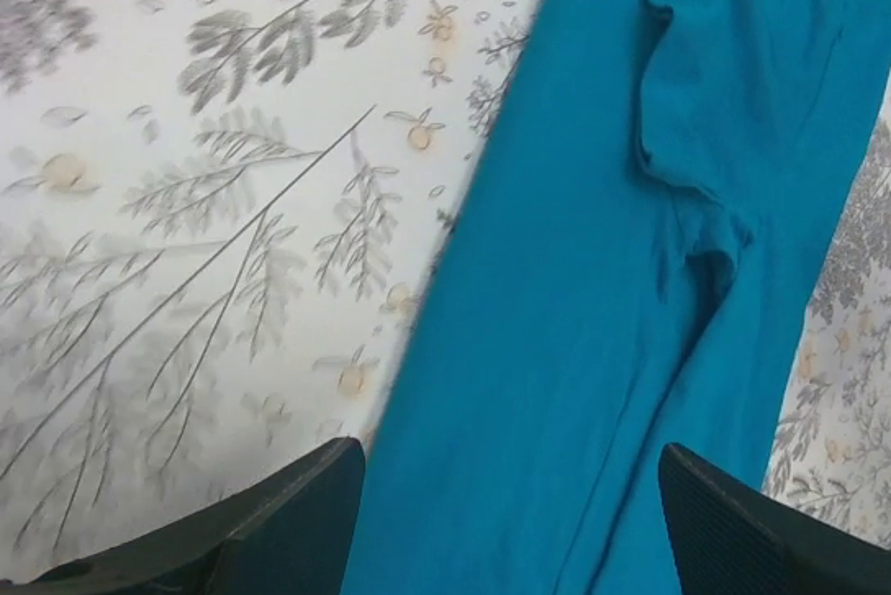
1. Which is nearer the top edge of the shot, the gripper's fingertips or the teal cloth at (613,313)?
the teal cloth at (613,313)
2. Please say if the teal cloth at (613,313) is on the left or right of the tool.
right
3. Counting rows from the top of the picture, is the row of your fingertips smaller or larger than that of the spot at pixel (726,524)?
smaller
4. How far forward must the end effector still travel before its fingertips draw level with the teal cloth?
0.113 metres
